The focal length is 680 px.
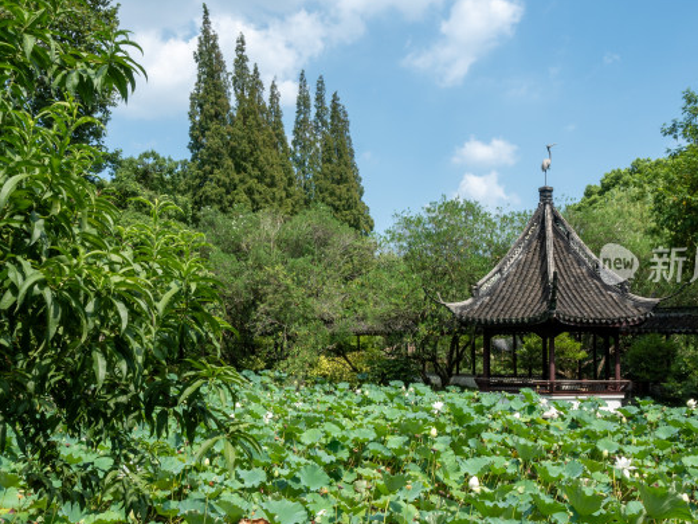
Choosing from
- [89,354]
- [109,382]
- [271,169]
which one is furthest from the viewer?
[271,169]

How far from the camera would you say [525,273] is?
12915 mm

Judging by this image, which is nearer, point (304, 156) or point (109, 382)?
point (109, 382)

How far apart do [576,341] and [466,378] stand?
509 cm

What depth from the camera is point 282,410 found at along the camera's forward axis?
20.7ft

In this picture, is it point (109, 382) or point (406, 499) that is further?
point (406, 499)

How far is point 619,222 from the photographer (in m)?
21.4

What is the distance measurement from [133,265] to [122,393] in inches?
17.3

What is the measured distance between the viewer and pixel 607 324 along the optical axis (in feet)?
38.4

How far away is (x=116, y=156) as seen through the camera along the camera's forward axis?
20.9m

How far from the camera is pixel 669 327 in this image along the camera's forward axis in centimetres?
1698

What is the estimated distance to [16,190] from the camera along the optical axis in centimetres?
189

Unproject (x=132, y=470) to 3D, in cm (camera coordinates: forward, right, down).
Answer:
(256, -81, 79)

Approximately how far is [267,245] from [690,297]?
1331cm

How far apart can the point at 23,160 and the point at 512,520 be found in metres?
2.31

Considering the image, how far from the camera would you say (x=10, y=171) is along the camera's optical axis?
189 centimetres

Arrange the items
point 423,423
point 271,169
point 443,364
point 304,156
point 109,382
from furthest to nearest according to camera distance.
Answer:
1. point 304,156
2. point 271,169
3. point 443,364
4. point 423,423
5. point 109,382

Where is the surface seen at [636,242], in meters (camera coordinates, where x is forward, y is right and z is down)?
(20.27, 8.69, -0.59)

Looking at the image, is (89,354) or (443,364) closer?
(89,354)

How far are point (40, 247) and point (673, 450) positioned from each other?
16.5 feet

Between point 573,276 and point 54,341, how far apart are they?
466 inches

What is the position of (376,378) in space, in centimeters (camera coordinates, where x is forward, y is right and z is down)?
(1569, 64, 270)

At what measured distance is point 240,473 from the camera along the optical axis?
370cm
